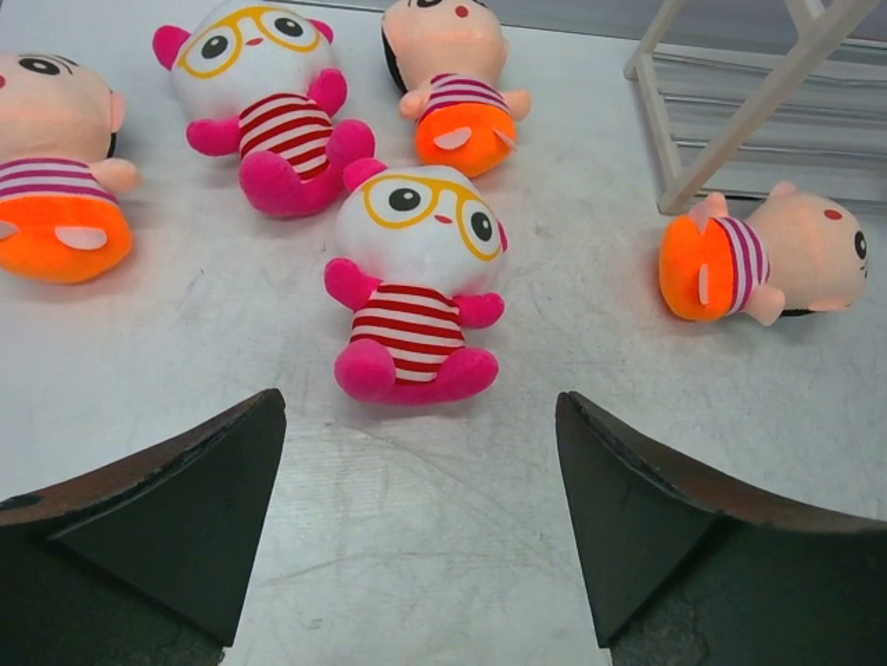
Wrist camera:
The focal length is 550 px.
Query: From the camera's perspective, is 'to the right of the shelved pink doll at (259, 83)' a wrong description of where the mid peach doll at (65, 235) is?
Result: yes
Query: If this image were projected onto a thin translucent screen, which side of the mid peach doll at (65, 235) would the shelved pink doll at (259, 83) seem to be on, right or left, to someone standing beside the projector?
Result: right
Query: If this photo were turned upside down, which would then appear lower in it: the shelved pink doll at (259, 83) or the mid peach doll at (65, 235)?
Result: the shelved pink doll
